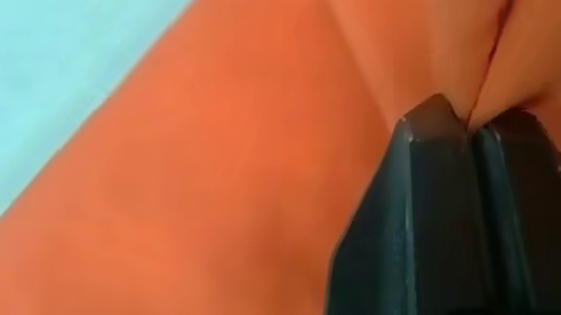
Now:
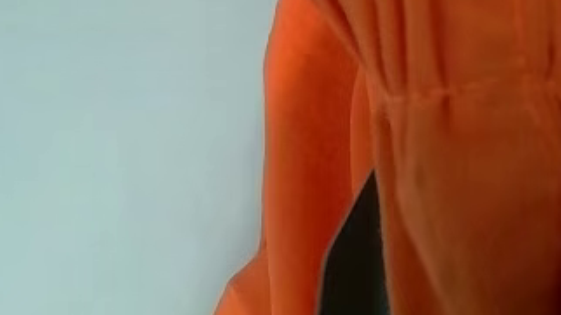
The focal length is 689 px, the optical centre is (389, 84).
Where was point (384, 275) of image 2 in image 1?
on the gripper
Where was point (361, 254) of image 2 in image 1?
on the gripper
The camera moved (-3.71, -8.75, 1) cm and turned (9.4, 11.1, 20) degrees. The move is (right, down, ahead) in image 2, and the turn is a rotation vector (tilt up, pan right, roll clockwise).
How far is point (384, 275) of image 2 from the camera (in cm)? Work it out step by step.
Match in image 1: it moves with the camera, so can't triangulate
Depth by eye: about 6.5 cm
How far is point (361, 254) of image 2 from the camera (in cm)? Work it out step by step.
Match in image 1: it moves with the camera, so can't triangulate
Depth by eye: about 6.8 cm
